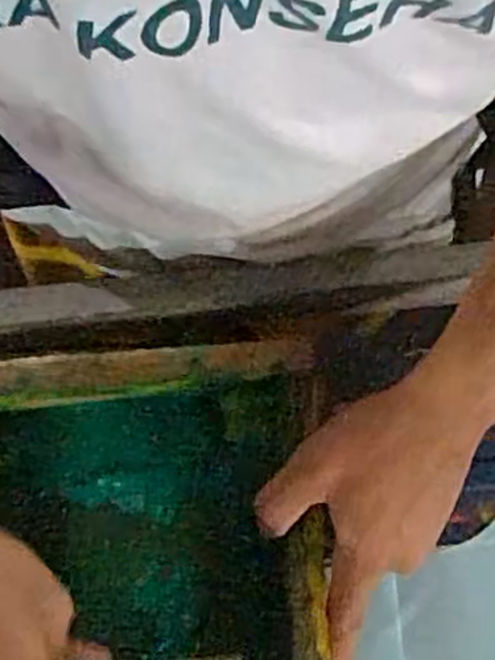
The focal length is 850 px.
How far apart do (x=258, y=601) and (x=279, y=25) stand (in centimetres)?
29.5

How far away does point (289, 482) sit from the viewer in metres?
0.44

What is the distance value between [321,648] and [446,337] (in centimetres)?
17.5

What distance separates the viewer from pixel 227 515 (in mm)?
479

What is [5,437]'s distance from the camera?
491 mm

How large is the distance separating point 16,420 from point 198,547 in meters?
0.13

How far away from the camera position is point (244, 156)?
374 millimetres

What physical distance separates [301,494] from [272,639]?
8.2 cm

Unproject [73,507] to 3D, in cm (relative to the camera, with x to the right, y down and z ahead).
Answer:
(-10.0, 10.3, 48.9)

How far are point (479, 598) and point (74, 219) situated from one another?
0.34 m

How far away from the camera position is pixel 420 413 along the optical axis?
1.394 feet

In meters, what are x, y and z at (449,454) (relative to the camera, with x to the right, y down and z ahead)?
(0.105, 0.065, 0.431)

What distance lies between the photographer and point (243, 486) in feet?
1.58

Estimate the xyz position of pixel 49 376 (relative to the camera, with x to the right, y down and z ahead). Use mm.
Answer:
(-110, 27, 479)

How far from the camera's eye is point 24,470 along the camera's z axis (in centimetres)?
49.0

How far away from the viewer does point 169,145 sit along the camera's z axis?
0.36 metres

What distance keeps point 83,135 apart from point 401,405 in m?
0.20

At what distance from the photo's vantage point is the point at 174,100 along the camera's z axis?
335 mm
